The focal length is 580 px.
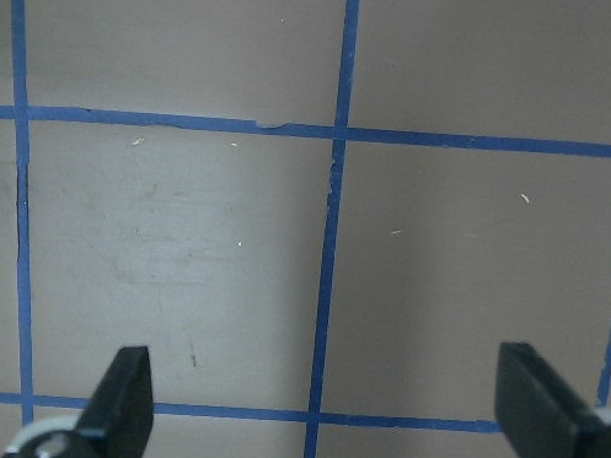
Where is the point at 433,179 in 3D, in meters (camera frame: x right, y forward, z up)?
(0.097, 0.443, 0.038)

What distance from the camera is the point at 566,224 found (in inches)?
17.98

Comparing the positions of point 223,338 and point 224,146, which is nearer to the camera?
point 224,146

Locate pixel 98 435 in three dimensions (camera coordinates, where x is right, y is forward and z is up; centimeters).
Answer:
(-3.9, 10.8, -3.9)

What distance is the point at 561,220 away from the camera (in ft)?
1.495

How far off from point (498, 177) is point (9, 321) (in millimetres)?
403

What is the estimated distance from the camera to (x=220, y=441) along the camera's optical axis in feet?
1.602

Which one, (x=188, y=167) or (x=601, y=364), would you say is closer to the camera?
(x=188, y=167)

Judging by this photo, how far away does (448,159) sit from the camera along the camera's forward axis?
44.0 centimetres

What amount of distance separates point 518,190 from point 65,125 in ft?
1.138

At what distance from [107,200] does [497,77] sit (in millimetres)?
307

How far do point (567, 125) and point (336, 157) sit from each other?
17.5 cm

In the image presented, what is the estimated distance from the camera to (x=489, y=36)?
42.0 centimetres

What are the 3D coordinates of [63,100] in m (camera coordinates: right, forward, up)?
(-0.179, 0.417, 0.096)

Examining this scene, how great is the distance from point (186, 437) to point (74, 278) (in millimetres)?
165

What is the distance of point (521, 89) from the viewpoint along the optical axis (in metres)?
0.430

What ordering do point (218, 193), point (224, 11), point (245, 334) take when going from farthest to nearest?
point (245, 334) > point (218, 193) > point (224, 11)

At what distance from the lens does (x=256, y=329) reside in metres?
0.466

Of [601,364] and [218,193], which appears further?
[601,364]

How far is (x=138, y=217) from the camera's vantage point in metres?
0.440

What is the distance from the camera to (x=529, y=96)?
432 millimetres

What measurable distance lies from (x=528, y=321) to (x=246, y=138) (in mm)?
270

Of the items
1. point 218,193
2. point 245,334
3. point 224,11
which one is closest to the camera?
point 224,11
